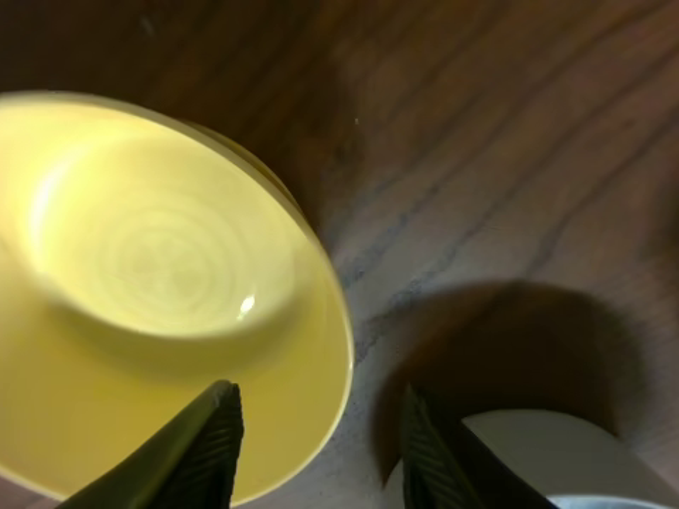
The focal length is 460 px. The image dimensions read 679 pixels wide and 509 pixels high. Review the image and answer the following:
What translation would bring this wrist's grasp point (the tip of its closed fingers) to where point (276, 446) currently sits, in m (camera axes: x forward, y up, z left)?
(0.036, -0.021, 0.013)

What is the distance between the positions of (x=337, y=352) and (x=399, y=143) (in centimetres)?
6.1

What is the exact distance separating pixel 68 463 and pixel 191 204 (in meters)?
0.088

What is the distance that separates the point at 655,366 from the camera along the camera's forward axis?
0.165 metres

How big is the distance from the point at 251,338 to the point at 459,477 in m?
0.105

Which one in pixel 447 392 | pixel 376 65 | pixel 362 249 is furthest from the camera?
pixel 447 392

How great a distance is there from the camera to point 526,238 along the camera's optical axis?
0.145m

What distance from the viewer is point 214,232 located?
5.58 inches

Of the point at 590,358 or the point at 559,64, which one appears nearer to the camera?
the point at 559,64

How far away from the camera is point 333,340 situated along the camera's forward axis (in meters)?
0.123

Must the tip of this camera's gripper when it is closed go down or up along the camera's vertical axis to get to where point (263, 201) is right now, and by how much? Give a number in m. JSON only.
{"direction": "up", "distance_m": 0.050}

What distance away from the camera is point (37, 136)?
11.7 cm

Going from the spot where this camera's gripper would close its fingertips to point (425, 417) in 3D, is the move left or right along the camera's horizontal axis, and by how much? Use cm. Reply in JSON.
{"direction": "right", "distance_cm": 2.0}

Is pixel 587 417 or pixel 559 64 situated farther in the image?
pixel 587 417

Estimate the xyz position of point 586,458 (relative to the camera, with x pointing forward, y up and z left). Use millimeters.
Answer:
(141, -61, -74)

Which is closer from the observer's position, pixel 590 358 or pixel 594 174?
pixel 594 174

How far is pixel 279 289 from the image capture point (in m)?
0.148

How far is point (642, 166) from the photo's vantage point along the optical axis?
0.135m

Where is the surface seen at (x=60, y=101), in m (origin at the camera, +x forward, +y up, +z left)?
(0.083, 0.029, 0.053)

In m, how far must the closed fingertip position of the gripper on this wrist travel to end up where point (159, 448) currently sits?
0.035

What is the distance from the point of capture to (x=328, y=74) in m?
0.124

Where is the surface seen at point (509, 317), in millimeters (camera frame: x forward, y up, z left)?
(157, -21, -57)

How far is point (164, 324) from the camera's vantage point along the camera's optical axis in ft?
0.512

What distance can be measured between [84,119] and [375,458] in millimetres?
160

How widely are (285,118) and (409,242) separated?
0.176 feet

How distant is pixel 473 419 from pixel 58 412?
14.2cm

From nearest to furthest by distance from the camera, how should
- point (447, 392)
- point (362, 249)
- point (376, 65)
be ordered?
point (376, 65) < point (362, 249) < point (447, 392)
